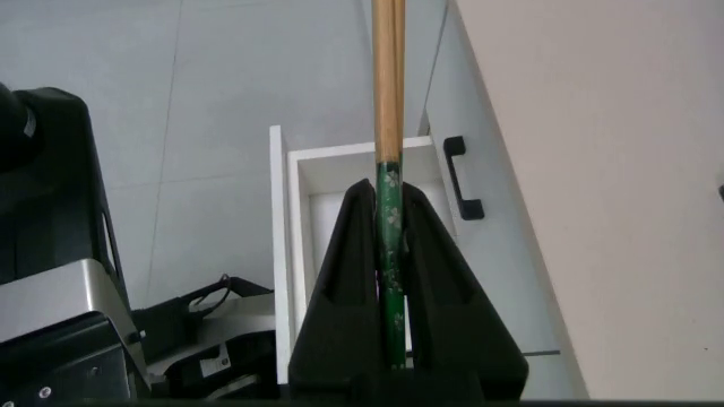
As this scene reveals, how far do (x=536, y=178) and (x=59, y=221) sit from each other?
0.413 m

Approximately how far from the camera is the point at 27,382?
303 millimetres

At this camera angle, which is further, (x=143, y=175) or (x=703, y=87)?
(x=143, y=175)

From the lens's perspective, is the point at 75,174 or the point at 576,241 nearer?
the point at 576,241

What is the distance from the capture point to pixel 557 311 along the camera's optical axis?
0.238 m

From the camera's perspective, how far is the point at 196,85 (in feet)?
4.474

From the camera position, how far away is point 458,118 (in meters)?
0.453

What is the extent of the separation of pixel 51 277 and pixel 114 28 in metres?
1.657

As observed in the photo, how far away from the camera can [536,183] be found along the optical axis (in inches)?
10.68

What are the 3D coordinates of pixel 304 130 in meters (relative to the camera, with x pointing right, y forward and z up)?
(-0.176, 1.209, 0.235)

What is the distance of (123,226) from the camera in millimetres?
1203

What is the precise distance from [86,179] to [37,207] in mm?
46

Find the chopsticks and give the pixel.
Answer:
(389,92)

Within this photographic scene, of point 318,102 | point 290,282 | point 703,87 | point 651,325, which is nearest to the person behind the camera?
point 651,325

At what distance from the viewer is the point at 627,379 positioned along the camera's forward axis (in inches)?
8.53

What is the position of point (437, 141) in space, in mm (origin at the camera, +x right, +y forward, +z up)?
(124, 582, 95)

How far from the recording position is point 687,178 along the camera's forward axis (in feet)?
0.880

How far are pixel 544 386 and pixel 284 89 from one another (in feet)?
3.921
